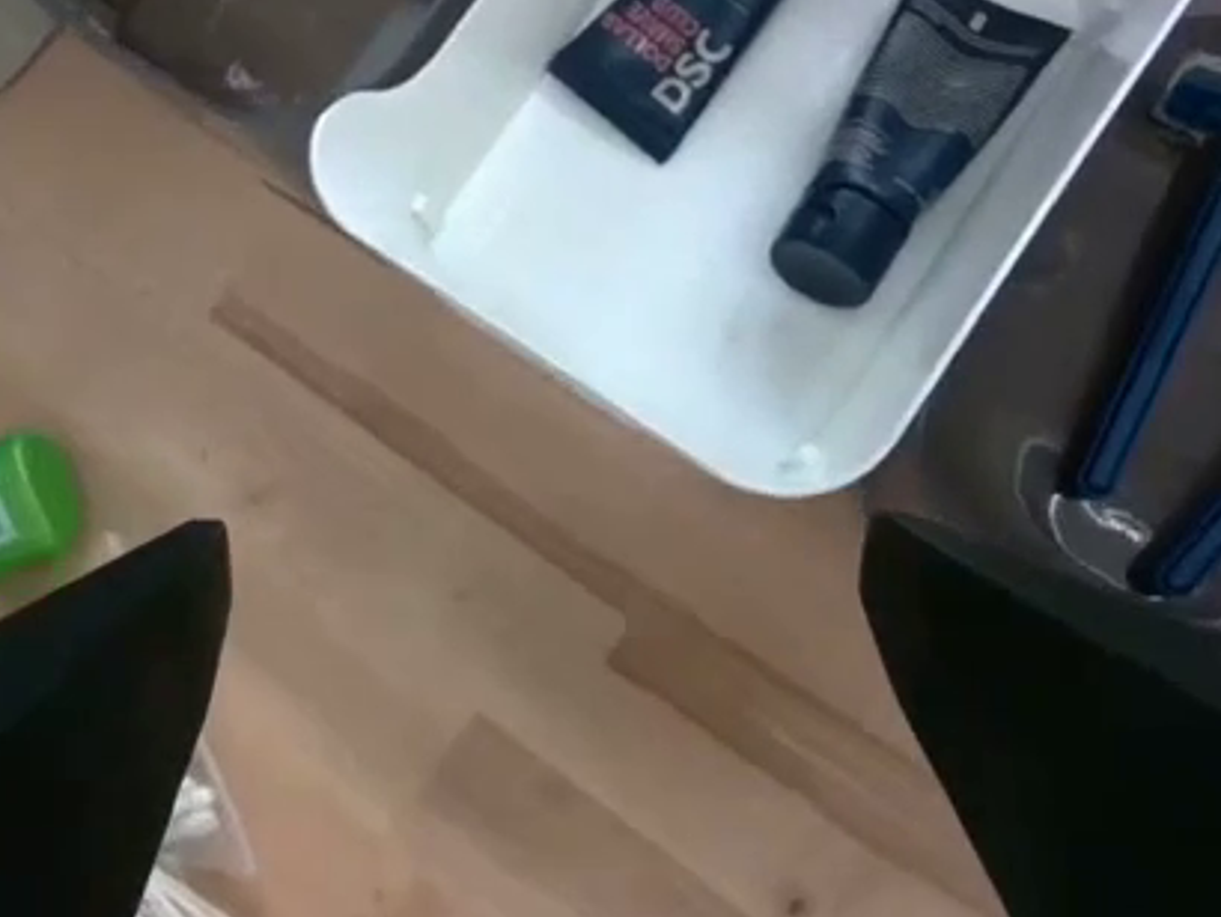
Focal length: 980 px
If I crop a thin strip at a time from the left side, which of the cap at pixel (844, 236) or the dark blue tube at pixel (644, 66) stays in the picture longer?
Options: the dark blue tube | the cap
the cap
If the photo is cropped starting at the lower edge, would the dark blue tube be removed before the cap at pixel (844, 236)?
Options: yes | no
no
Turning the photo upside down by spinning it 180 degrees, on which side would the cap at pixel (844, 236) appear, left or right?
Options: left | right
left
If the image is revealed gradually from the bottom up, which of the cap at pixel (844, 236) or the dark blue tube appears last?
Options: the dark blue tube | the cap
the dark blue tube
